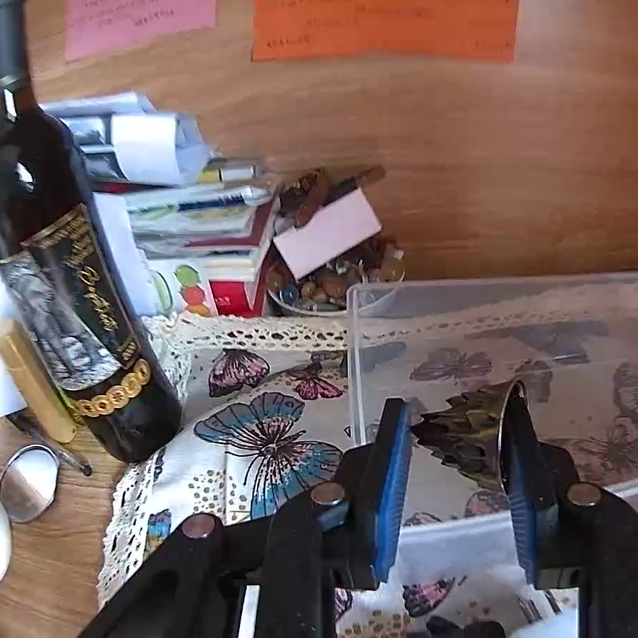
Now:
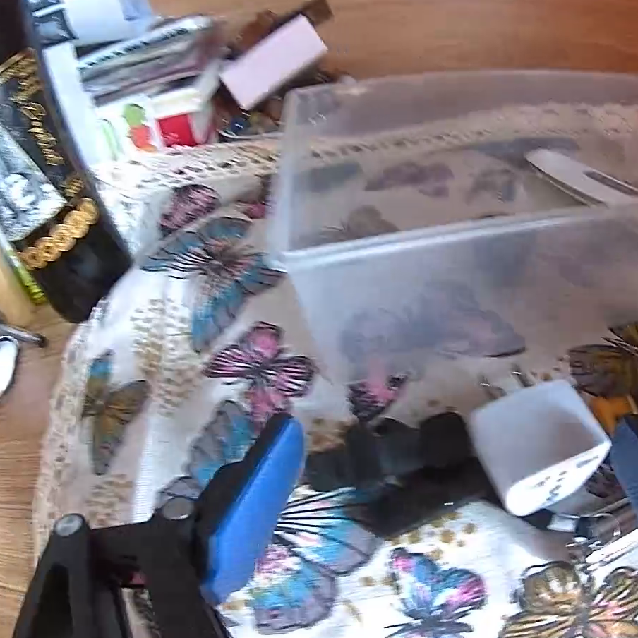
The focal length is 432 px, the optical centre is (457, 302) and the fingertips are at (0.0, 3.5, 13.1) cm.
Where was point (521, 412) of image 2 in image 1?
[550, 633]
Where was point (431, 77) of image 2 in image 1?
[484, 282]
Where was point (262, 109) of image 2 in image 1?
[314, 279]
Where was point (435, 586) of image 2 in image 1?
out of view
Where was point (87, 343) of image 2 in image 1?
[143, 496]
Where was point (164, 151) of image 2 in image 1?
[216, 317]
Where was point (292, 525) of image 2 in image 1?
out of view
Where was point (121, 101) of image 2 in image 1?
[174, 260]
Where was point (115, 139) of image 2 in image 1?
[167, 292]
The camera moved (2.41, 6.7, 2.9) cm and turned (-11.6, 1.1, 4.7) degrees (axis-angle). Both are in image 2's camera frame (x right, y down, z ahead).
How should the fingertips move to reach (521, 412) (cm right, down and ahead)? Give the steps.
In image 1: (550, 633)
Lens distortion: too large to triangulate
Estimated depth ≈ 12.8 cm
Right of the camera ≈ 2.0 cm
Down from the camera ≈ 3.4 cm
From the fingertips = (right, down, depth) − fingertips = (2.0, 3.4, 12.8) − (0.0, 3.5, 13.1) = (2.0, -0.1, -0.3) cm
Between the fingers? yes
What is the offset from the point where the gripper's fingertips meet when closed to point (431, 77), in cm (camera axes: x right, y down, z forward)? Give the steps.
In image 1: (484, 282)
Lens distortion: too large to triangulate
Estimated depth ≈ 23.3 cm
Right of the camera ≈ -1.5 cm
Down from the camera ≈ -13.4 cm
From the fingertips = (right, down, depth) − fingertips = (-1.5, -13.4, 23.3) − (0.0, 3.5, 13.1) = (-1.5, -16.9, 10.2) cm
Between the fingers? no
